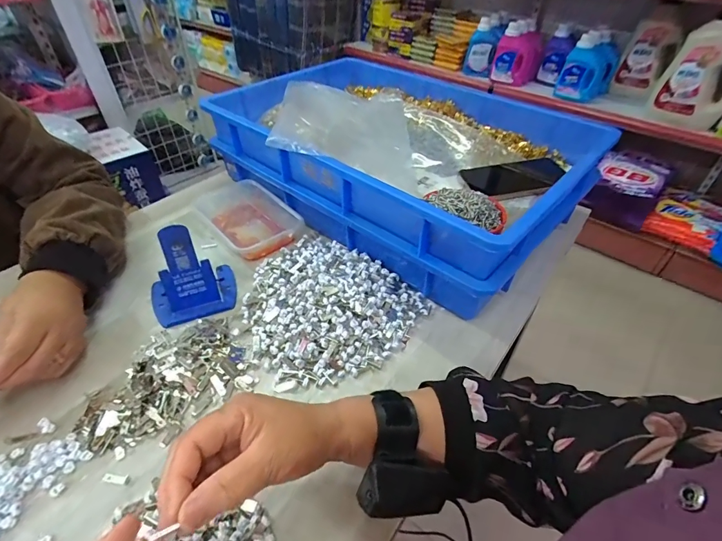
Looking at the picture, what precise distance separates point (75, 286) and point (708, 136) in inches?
59.84

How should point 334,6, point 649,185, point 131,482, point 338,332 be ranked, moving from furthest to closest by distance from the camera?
point 334,6 > point 649,185 > point 338,332 > point 131,482

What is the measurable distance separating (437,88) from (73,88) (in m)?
1.404

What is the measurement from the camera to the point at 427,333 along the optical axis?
466 mm

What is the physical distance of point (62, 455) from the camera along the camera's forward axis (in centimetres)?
35.1

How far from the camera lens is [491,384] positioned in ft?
1.122

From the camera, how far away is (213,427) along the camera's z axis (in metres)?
0.254

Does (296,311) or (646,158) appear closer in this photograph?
(296,311)

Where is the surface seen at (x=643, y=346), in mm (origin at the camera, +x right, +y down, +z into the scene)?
(1243, 336, 1701)

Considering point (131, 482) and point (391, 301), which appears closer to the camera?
point (131, 482)

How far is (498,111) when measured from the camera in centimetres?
61.6

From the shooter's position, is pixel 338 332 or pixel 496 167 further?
pixel 496 167

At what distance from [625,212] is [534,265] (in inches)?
36.56

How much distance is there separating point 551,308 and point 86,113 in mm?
2077

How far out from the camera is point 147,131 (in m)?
1.646

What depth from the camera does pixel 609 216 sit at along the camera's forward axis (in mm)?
1349

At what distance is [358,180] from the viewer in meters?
0.456

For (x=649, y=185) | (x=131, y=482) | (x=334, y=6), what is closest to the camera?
(x=131, y=482)

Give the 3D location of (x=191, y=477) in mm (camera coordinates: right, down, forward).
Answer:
(-103, 127, 236)

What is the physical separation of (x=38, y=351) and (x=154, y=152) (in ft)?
5.222

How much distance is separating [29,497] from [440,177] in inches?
23.13

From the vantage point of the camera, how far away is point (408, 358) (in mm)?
441

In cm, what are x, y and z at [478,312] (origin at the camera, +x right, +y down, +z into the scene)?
(14.4, 5.2, 47.6)
